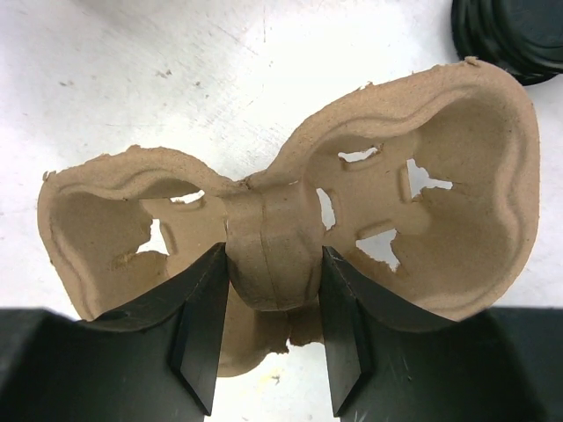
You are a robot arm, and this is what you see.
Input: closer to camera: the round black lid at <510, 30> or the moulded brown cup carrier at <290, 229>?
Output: Should be the moulded brown cup carrier.
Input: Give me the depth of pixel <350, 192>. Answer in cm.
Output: 16.2cm.
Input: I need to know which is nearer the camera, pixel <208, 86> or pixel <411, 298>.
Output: Pixel <411, 298> is in front.
